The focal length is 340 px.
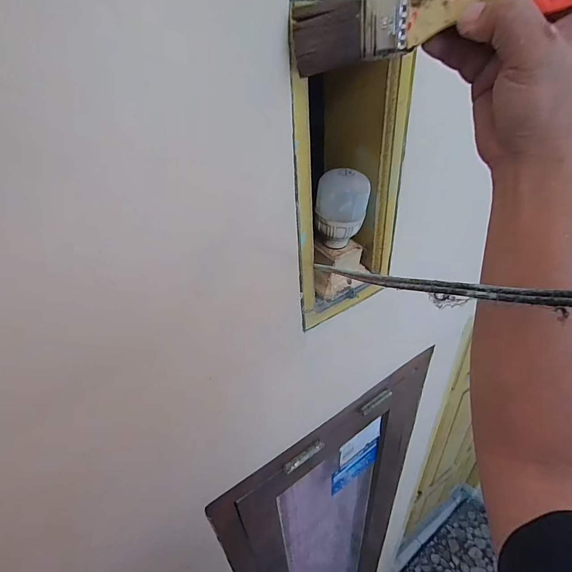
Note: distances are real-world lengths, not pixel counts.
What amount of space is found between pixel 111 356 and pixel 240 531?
35.4 centimetres

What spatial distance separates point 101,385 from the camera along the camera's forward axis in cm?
45.1

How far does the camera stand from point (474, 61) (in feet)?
0.86

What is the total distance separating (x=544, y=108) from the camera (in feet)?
0.72

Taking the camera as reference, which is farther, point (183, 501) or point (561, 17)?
point (183, 501)

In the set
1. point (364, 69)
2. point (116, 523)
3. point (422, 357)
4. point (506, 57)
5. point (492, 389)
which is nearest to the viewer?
point (506, 57)

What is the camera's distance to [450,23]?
234 mm

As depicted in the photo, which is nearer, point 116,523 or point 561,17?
point 561,17

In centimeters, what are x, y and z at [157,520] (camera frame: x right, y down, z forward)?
(-19.5, 35.6, 47.3)

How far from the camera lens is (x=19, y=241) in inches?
13.12

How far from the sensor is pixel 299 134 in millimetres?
305

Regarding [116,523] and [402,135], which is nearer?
[402,135]

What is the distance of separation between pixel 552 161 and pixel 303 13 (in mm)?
195

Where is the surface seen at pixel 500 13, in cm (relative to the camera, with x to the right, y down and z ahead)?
(11.9, -15.1, 20.6)

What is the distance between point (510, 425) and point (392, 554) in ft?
5.03

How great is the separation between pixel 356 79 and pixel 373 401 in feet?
1.64

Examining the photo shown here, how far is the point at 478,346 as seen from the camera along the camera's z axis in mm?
268

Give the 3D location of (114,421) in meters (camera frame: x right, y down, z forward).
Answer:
(-0.248, 0.198, 0.462)

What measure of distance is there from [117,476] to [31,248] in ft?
1.09

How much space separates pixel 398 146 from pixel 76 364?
1.542 feet

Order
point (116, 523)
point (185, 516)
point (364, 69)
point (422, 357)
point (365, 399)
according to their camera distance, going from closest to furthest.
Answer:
point (364, 69) → point (116, 523) → point (185, 516) → point (365, 399) → point (422, 357)

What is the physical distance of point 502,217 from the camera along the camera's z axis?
0.26 metres

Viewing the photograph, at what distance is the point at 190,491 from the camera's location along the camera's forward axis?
51.3 cm
